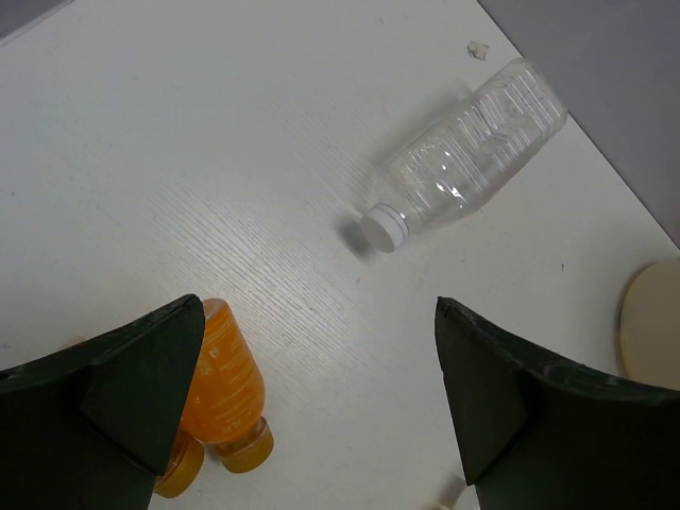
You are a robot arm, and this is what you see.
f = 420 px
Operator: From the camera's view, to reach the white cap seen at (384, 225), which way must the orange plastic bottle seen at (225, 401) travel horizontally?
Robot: Right.
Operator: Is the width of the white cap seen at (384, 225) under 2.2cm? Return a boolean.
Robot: False
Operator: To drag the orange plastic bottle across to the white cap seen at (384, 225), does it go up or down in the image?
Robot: Up.
